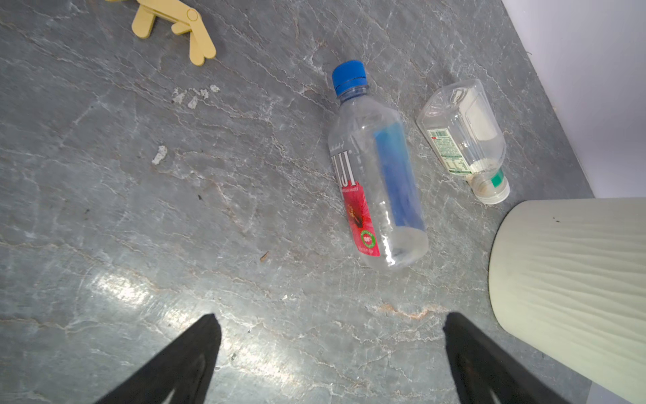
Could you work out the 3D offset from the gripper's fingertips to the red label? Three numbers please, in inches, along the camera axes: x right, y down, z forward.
(1.2, -1.5, 4.4)

